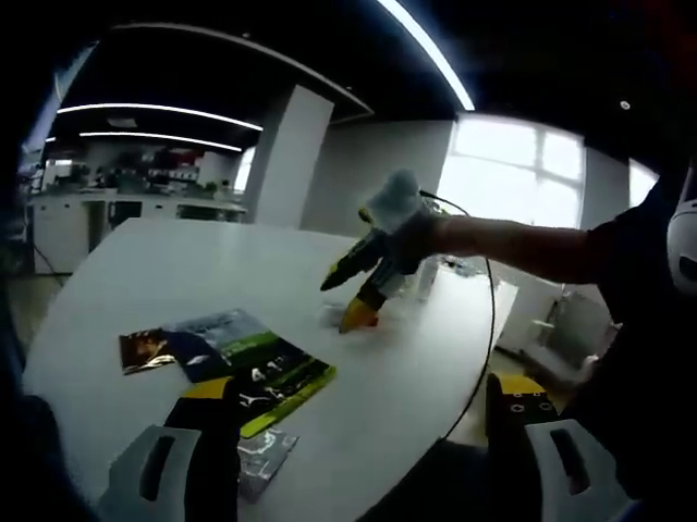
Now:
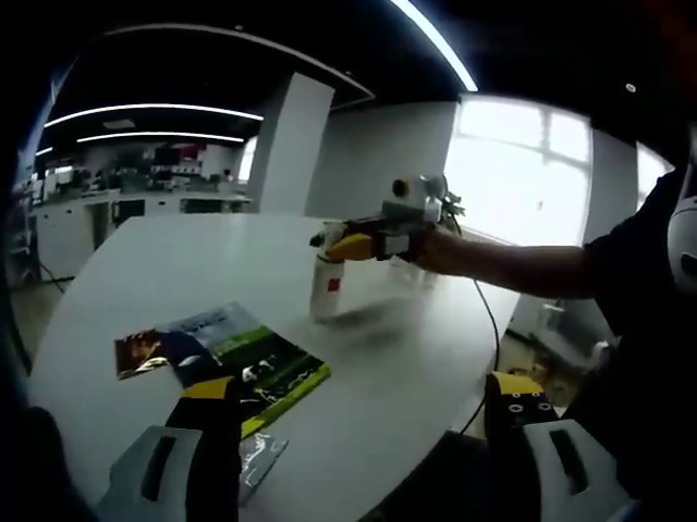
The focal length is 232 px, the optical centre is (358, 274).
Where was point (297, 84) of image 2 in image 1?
[298, 96]
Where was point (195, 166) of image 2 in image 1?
[192, 173]
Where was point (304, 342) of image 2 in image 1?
[309, 347]
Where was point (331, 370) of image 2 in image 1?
[337, 373]
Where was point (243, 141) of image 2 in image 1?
[241, 151]
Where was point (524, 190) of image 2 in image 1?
[517, 209]
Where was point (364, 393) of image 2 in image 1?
[367, 394]
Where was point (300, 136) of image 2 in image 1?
[298, 149]
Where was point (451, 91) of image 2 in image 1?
[448, 110]
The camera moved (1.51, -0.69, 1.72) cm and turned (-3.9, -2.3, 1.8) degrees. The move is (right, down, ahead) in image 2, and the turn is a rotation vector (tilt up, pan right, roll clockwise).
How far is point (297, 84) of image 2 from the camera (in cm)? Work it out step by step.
Match in image 1: (298, 96)
Lens distortion: too large to triangulate
Depth by eye: about 223.1 cm
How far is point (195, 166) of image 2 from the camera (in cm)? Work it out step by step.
Match in image 1: (192, 173)
Lens distortion: too large to triangulate
Depth by eye: about 394.1 cm
